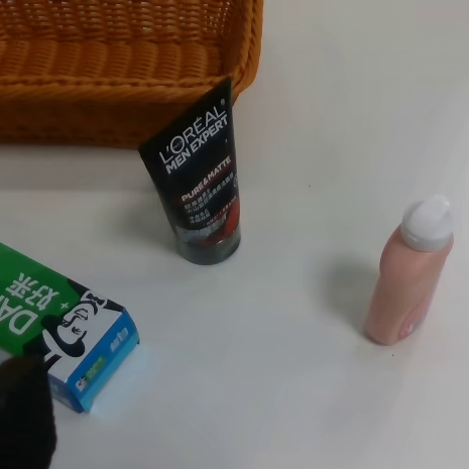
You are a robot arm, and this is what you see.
**If sunlight bounced off a mirror at the dark tube and landed on the toothpaste, which way in the frame would the reflected light travel, right or left?**
Left

**If the dark tube were pushed sideways until it fit snugly against the toothpaste, which way would it travel in the photo, right or left?**
Left

**Which is safer from a crop that removes the top part of the photo, the toothpaste or the dark tube?**
The toothpaste

